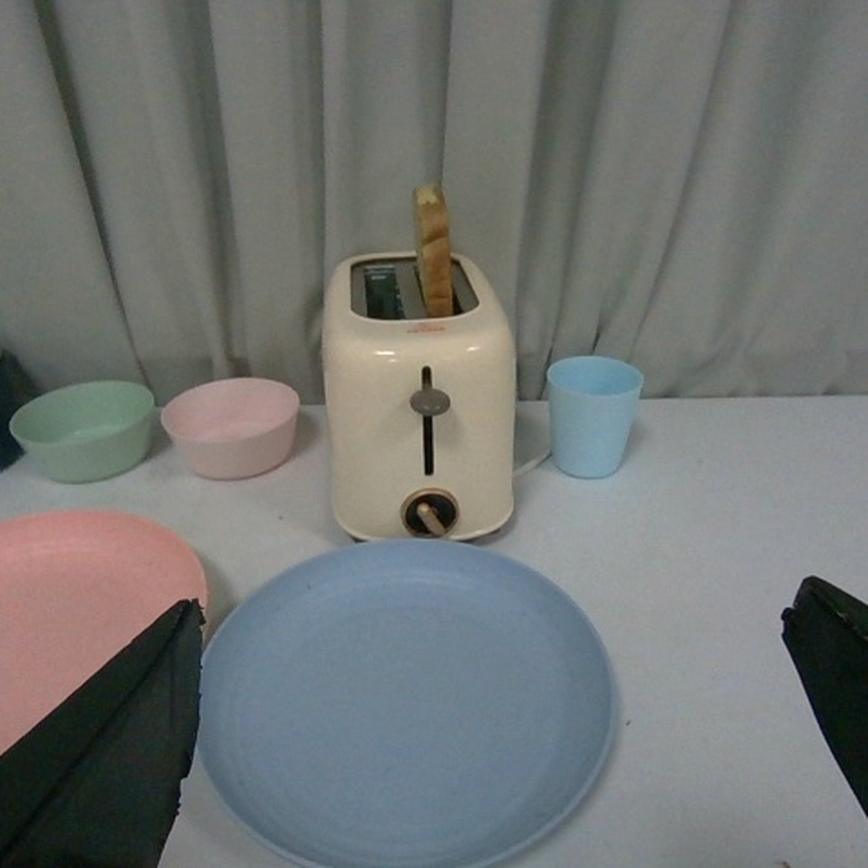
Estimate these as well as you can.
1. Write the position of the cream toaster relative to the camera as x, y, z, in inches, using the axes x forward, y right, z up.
(18.0, 0.3, 1.4)
